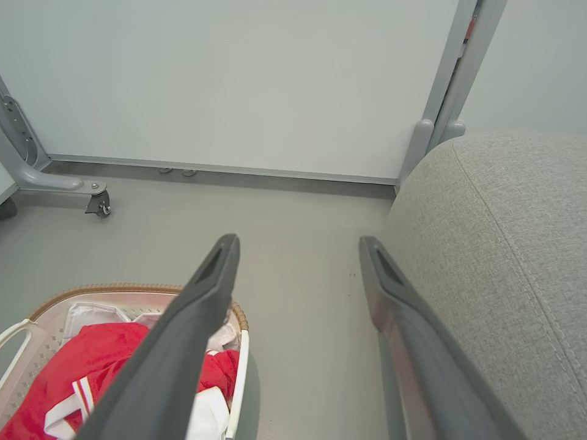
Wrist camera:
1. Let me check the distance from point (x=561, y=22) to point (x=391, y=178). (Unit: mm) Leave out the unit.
409
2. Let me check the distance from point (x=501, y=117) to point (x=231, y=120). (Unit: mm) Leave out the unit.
584
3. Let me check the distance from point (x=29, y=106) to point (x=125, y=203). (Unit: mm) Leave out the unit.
322
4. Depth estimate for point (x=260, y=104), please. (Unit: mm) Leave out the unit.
680
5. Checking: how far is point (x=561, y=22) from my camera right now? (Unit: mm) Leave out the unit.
527
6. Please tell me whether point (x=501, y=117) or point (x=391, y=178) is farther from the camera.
point (x=391, y=178)
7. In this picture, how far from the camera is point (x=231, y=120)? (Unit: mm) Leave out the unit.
709
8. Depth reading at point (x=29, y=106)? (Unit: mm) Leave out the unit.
731
